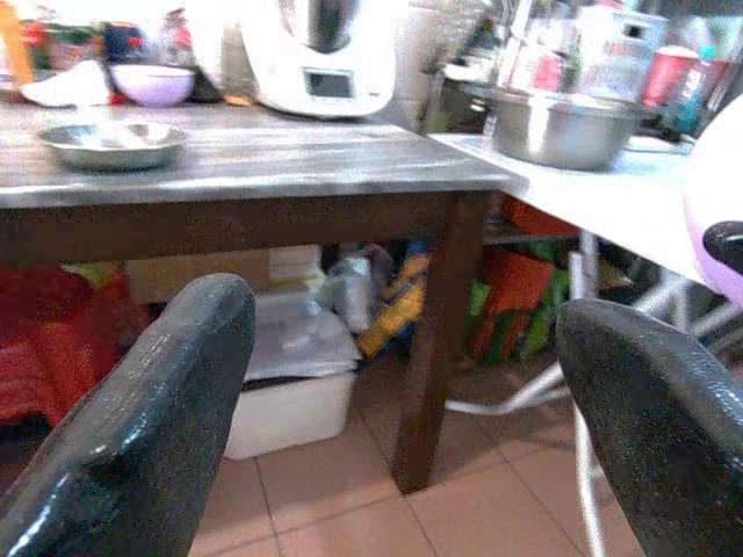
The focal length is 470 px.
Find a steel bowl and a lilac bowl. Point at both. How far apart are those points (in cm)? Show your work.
Steel bowl: pixel (109, 151), depth ≈ 50.6 cm
Lilac bowl: pixel (151, 86), depth ≈ 86.9 cm
Offset in the image plane ≈ 25.6 cm
Depth offset = 86.9 - 50.6 = 36.3 cm
Distance = sqrt(offset in the image plane^2 + depth offset^2) = sqrt(25.6^2 + 36.3^2) = 44.4 cm
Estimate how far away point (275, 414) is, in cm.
103.4
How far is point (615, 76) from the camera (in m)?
0.988
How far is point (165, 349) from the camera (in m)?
0.069
